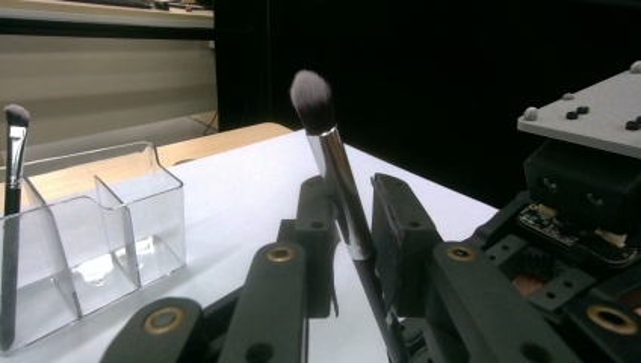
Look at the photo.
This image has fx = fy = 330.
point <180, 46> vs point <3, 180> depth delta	133 centimetres
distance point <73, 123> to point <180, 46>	57 centimetres
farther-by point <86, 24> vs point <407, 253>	80 centimetres
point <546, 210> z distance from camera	17 centimetres
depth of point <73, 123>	131 centimetres
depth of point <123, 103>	144 centimetres
